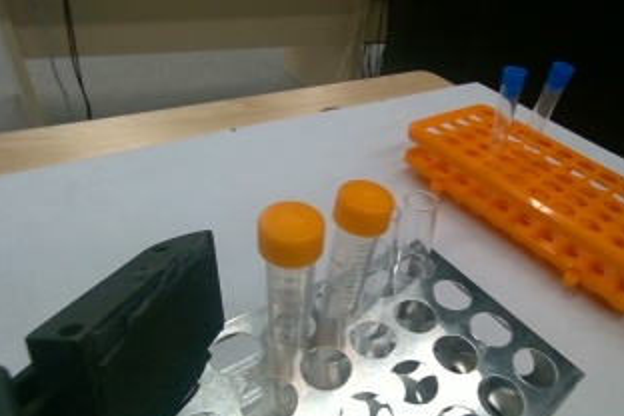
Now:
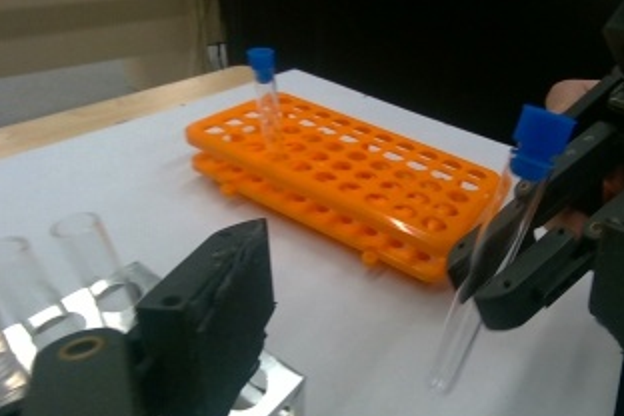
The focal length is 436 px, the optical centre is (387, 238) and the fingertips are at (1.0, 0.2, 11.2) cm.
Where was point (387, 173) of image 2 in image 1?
[596, 201]
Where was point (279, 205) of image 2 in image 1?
[485, 210]
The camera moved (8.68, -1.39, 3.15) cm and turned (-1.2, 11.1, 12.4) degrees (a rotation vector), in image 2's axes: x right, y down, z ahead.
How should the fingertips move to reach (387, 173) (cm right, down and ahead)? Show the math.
Match in image 1: (596, 201)
Lens distortion: small
Corrected for the turn = (596, 201) rotated by (1.2, -11.1, -12.4) degrees = (488, 162)
Parallax in x = 488 - 387 = 101 px
Pixels from centre = 488 - 387 = 101 px
Depth = (focal length * move right - pixels from centre * move ahead) / parallax = (436 * 8.68 - 101 * 3.15) / 101 = (3784.48 - 318.15) / 101 = 3466.33 / 101 = 34.3 cm
Right of the camera = (x - centre x) * depth / focal length = (387 - 387) * 34.3 / 436 = 0.0 cm
Down from the camera = (y - centre y) * depth / focal length = (173 - 238) * 34.3 / 436 = -5.1 cm
From the fingertips = (right, down, depth) - fingertips = (0.0, -5.1, 34.3) - (1.0, 0.2, 11.2) = (-1.0, -5.3, 23.1) cm
Would closing now pinch that exact spot? no
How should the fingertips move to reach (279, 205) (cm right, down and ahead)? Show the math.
Match in image 1: (485, 210)
Lens distortion: small
Corrected for the turn = (485, 210) rotated by (1.2, -11.1, -12.4) degrees = (391, 191)
Parallax in x = 391 - 279 = 112 px
Pixels from centre = 391 - 387 = 4 px
Depth = (focal length * move right - pixels from centre * move ahead) / parallax = (436 * 8.68 - 4 * 3.15) / 112 = (3784.48 - 12.6) / 112 = 3771.88 / 112 = 33.7 cm
Right of the camera = (x - centre x) * depth / focal length = (279 - 387) * 33.7 / 436 = -8.3 cm
Down from the camera = (y - centre y) * depth / focal length = (205 - 238) * 33.7 / 436 = -2.6 cm
From the fingertips = (right, down, depth) - fingertips = (-8.3, -2.6, 33.7) - (1.0, 0.2, 11.2) = (-9.3, -2.8, 22.5) cm
Would closing now pinch that exact spot? no
